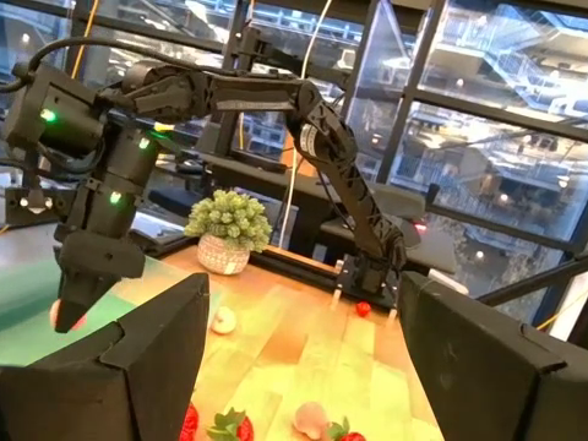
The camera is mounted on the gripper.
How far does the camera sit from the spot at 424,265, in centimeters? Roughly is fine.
around 103 cm
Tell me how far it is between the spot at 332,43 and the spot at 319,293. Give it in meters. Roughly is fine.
around 2.74 m
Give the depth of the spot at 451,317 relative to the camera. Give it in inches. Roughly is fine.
around 3 in
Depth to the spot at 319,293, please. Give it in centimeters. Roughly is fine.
around 76 cm
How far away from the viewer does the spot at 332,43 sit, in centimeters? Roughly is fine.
around 305 cm
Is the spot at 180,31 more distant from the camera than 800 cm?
no
